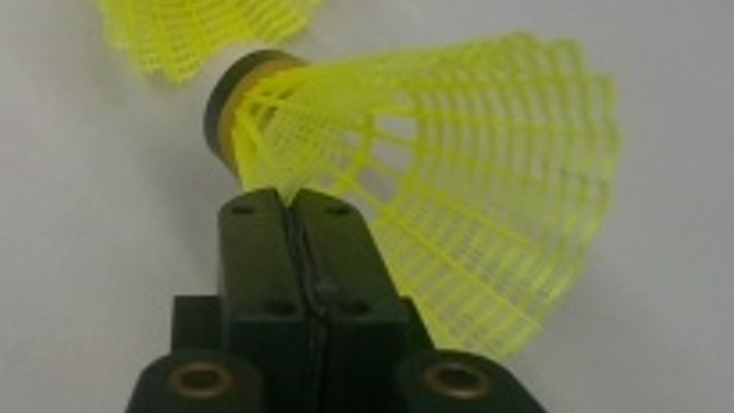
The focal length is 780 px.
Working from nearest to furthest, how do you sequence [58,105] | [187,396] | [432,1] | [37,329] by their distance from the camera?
[187,396], [37,329], [58,105], [432,1]

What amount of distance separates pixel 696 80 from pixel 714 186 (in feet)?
0.101

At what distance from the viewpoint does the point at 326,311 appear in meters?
0.081

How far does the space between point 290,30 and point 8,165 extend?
7.8cm

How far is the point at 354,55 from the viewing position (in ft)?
0.659

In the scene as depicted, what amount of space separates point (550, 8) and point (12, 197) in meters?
0.148

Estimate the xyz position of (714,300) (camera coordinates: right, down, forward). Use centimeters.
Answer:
(7.6, 2.1, 19.1)

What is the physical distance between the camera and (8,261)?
6.32 inches

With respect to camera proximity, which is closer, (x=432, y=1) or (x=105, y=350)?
(x=105, y=350)

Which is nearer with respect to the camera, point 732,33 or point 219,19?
point 219,19

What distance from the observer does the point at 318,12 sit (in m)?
0.205

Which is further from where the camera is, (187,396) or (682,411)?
(682,411)

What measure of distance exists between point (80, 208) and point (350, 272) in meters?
0.101

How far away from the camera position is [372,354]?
0.266ft

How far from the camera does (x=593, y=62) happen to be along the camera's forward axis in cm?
21.4

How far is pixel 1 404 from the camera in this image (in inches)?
5.84

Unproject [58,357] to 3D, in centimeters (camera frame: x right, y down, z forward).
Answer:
(-6.4, 3.2, 15.5)

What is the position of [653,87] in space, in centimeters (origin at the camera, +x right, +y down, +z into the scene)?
(7.1, -3.1, 21.4)

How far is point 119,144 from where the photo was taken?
0.178 metres

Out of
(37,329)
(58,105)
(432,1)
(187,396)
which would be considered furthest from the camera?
(432,1)

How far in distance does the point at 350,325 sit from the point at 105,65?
0.132 metres

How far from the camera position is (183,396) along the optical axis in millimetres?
70

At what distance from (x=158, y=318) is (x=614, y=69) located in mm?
133
